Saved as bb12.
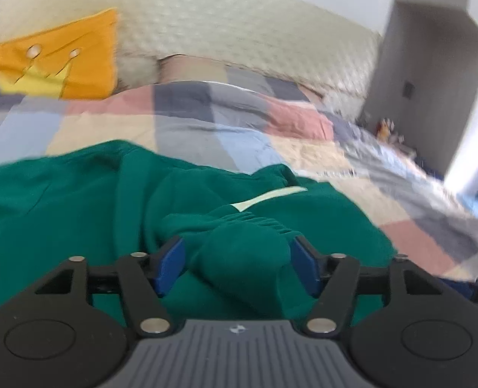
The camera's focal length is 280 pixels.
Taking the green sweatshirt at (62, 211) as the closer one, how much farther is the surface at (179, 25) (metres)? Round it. 0.60
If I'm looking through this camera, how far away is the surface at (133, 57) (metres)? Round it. 0.91
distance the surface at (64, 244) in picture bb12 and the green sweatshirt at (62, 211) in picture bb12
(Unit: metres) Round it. 0.06
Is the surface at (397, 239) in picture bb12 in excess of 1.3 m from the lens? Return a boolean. false
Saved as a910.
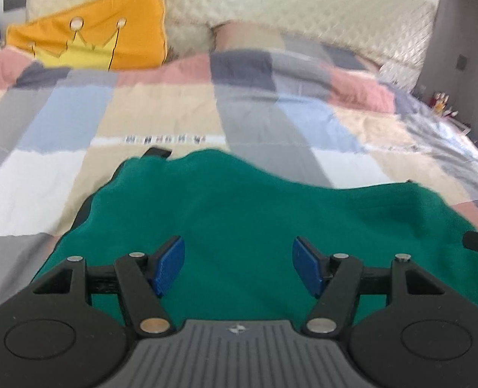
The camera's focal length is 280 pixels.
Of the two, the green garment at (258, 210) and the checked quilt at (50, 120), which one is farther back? checked quilt
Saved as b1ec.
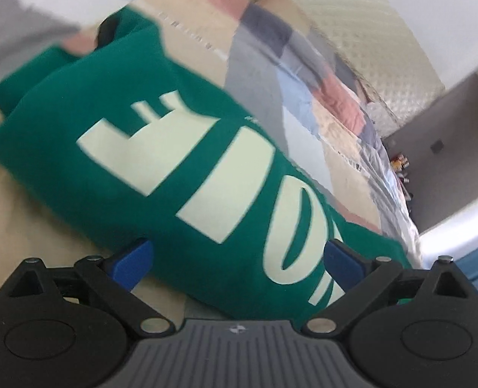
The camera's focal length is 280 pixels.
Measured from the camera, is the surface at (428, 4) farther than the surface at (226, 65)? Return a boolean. true
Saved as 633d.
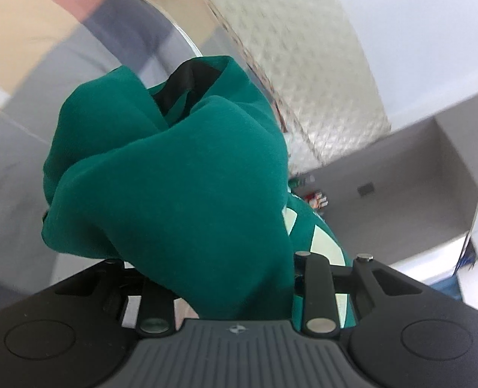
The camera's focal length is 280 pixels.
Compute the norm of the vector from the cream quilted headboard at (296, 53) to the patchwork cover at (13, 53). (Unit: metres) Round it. 0.83
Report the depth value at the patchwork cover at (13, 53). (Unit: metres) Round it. 0.29
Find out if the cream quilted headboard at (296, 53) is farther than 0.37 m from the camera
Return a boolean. true
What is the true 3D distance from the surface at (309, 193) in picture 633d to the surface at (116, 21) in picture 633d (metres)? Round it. 1.20
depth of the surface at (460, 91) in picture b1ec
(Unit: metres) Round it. 1.16
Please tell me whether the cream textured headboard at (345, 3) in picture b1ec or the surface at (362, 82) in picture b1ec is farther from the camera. surface at (362, 82) in picture b1ec
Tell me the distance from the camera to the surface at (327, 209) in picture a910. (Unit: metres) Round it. 0.32
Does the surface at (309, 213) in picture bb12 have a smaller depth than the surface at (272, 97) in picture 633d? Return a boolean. true
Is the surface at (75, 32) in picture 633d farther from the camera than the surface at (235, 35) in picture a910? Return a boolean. false
